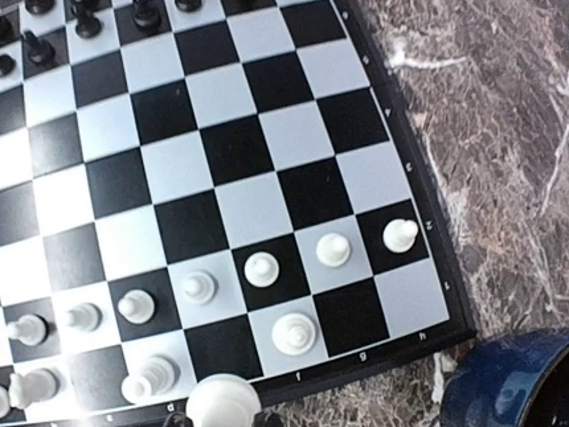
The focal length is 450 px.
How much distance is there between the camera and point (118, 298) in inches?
8.17

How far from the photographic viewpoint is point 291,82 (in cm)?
23.6

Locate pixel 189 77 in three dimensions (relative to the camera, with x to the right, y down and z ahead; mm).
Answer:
(-50, -74, 233)

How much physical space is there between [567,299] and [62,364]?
28.5cm

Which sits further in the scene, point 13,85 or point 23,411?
point 13,85

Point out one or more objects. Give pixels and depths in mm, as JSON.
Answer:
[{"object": "dark blue mug", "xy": [551, 411], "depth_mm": 214}]

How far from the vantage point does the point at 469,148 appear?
0.828 feet

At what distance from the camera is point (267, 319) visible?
210 millimetres

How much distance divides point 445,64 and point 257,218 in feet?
0.510

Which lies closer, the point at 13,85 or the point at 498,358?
the point at 498,358

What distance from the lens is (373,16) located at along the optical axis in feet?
0.876

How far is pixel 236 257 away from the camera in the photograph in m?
0.215

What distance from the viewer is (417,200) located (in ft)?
0.745

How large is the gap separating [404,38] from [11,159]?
24.5 cm

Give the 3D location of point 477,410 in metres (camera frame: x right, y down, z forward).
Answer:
(0.087, 0.085, 0.176)

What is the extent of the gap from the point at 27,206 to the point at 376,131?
0.622 feet

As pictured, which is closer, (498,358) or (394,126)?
(498,358)

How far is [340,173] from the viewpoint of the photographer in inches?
8.93
